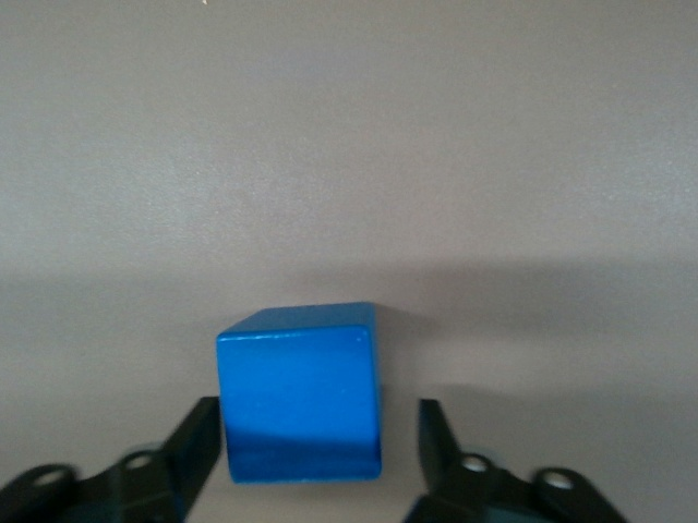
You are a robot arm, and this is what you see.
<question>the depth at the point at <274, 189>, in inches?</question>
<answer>It's 6.9 inches away.</answer>
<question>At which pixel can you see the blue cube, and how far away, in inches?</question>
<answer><300, 392>, 4.9 inches</answer>
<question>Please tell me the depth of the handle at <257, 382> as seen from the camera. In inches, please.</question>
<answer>I don't see the handle anywhere in the frame.</answer>
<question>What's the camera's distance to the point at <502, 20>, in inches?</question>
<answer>The depth is 6.5 inches.</answer>
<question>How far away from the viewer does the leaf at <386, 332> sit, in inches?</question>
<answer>The camera can't see the leaf from here.</answer>
